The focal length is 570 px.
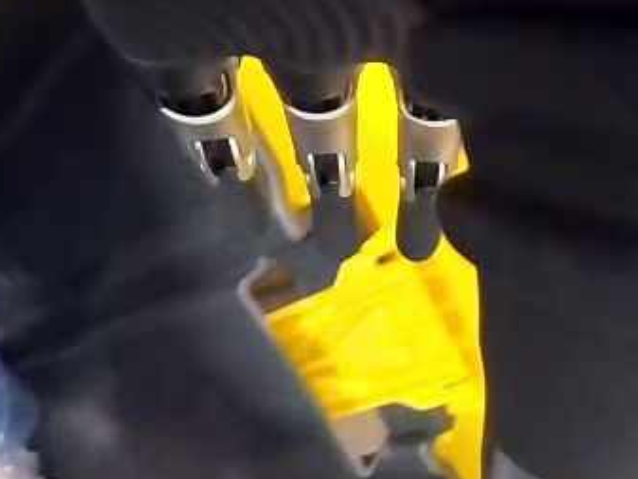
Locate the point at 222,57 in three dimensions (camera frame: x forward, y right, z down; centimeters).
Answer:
(9.2, -1.3, -2.5)

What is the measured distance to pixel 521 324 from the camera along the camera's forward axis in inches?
2.53

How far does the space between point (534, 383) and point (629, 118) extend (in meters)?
0.032

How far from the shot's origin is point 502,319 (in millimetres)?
67

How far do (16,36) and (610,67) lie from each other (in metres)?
0.190

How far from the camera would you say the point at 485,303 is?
70 mm

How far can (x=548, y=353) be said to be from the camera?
0.062 meters

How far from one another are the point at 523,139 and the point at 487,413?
38 mm

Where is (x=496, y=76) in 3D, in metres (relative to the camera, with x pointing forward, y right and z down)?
(0.059, 0.018, -0.017)

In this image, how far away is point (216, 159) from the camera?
0.194 m

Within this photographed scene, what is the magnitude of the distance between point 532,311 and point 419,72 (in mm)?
30

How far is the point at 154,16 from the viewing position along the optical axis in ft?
0.285

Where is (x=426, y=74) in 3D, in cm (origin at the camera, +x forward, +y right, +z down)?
(6.6, 1.2, -1.8)

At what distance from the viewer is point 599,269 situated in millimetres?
56

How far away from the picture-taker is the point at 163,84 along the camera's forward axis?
13.3cm

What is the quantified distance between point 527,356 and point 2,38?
18.8 centimetres

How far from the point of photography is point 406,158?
157 millimetres
